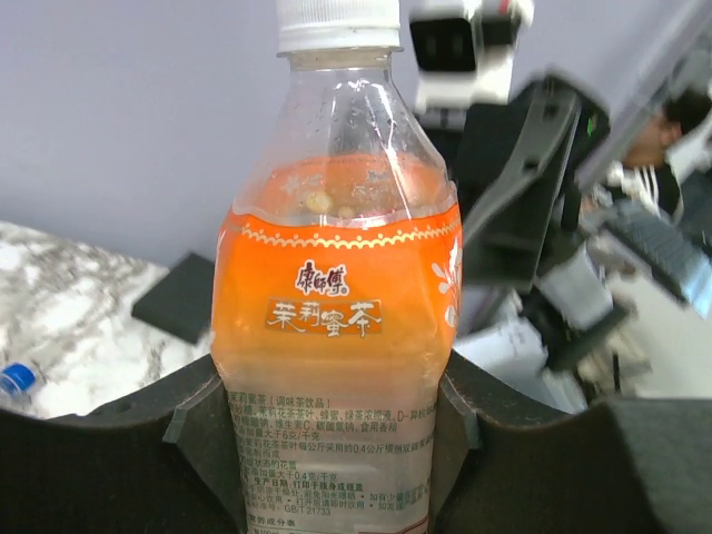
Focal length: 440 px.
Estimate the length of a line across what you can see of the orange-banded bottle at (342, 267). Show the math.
True size ≈ 5.7 cm
Edges: (216, 267), (460, 267)
Apparent size = 460 - 216 = 244 px
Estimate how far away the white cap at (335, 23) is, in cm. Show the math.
True size ≈ 2.7 cm
Edges: (279, 26), (398, 21)
Apparent size = √((398 - 279)² + (26 - 21)²) = 119 px
Depth = focal length · true size / apparent size = 440 · 2.7 / 119 = 10.0 cm
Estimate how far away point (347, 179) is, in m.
0.095
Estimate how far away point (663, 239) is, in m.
0.528
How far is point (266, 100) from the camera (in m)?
0.599
